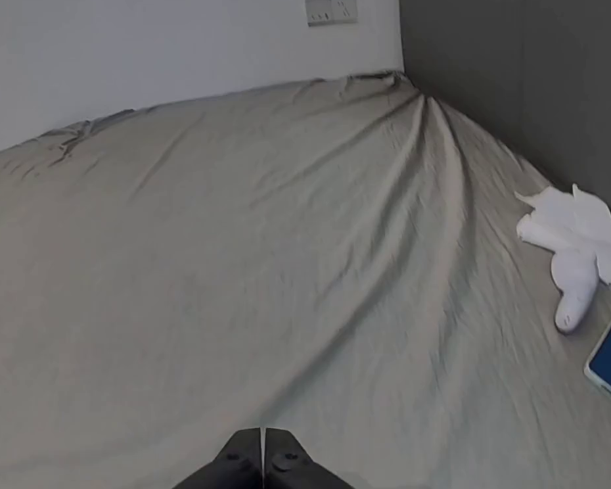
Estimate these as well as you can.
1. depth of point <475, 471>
About 245 mm
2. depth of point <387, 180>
About 619 mm
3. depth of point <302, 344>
About 365 mm
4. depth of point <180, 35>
About 1141 mm
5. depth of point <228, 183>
About 667 mm
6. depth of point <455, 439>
About 269 mm
